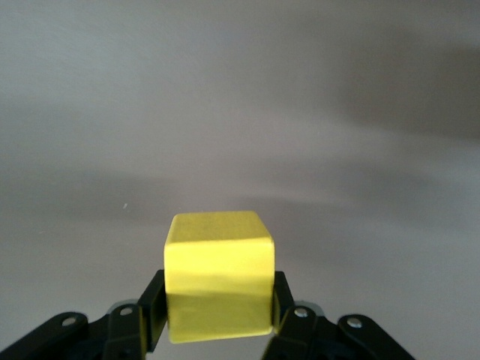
Q1. How wide must the gripper open to fit around the block at (220,274)? Answer in a sentence.
A1. Measured across, the block at (220,274) comes to 0.050 m.

Q2. How far does the camera sit from the block at (220,274)? Answer in a sentence.
A2. From the viewpoint of this photo, the block at (220,274) is 0.133 m away.

